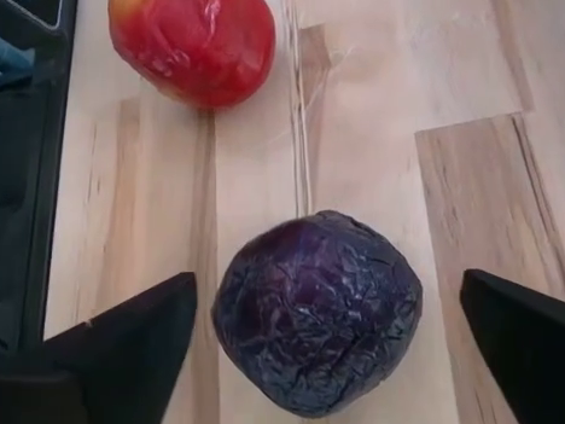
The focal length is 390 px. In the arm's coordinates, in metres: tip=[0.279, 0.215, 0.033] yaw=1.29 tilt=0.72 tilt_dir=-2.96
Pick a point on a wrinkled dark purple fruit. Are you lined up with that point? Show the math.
Wrinkled dark purple fruit: at (316, 311)
Going straight down, the gripper lands at: (338, 285)
Error right in the picture ≈ -0.002 m
Error up in the picture ≈ -0.007 m
Picture right, in the arm's axes = (cos(yaw), sin(yaw)) = (cos(1.29), sin(1.29)) = (0.277, 0.961)
Picture up, in the arm's axes = (-sin(yaw), cos(yaw)) = (-0.961, 0.277)
Move = error right · picture right + error up · picture up = -0.002 · (0.277, 0.961) + (-0.007) · (-0.961, 0.277) = (0.006, -0.004) m
Target = tip + move = (0.279, 0.215) + (0.006, -0.004) = (0.285, 0.211) m
Distance to move = √(0.006² + (-0.004)²) = 0.007 m
Lined up (within 0.02 m)? 0.007 < 0.02, so yes
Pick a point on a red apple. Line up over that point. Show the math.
Red apple: at (193, 45)
Going straight down, the gripper lands at: (338, 285)
Error right in the picture ≈ -0.049 m
Error up in the picture ≈ 0.086 m
Picture right, in the arm's axes = (cos(yaw), sin(yaw)) = (cos(1.29), sin(1.29)) = (0.277, 0.961)
Picture up, in the arm's axes = (-sin(yaw), cos(yaw)) = (-0.961, 0.277)
Move = error right · picture right + error up · picture up = -0.049 · (0.277, 0.961) + 0.086 · (-0.961, 0.277) = (-0.096, -0.023) m
Target = tip + move = (0.279, 0.215) + (-0.096, -0.023) = (0.183, 0.192) m
Distance to move = √((-0.096)² + (-0.023)²) = 0.099 m
Lined up before moving (within 0.02 m)? 0.099 ≥ 0.02, so no
